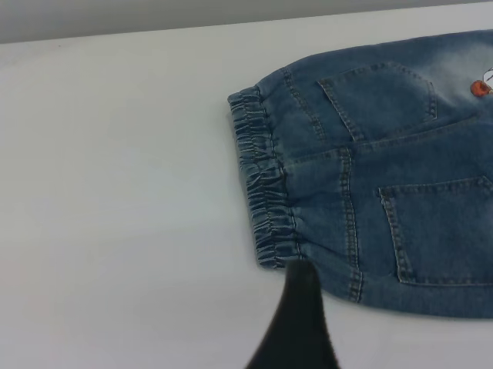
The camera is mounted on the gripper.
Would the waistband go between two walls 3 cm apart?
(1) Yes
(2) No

(2)

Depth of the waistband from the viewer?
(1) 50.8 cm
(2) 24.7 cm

(1)

